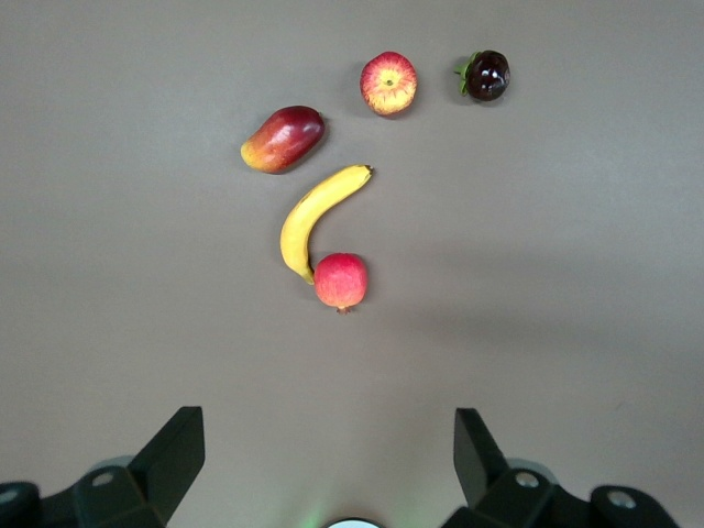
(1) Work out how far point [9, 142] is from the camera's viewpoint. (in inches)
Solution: I'd estimate 25.1 in.
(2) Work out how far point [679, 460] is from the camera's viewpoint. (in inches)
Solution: I'd estimate 26.6 in.
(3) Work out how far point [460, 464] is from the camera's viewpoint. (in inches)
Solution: I'd estimate 5.6 in.
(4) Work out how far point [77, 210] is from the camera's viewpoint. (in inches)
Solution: I'd estimate 25.7 in.
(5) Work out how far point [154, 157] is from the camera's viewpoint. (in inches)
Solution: I'd estimate 24.8 in.
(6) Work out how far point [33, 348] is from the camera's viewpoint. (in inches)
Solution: I'd estimate 27.5 in.
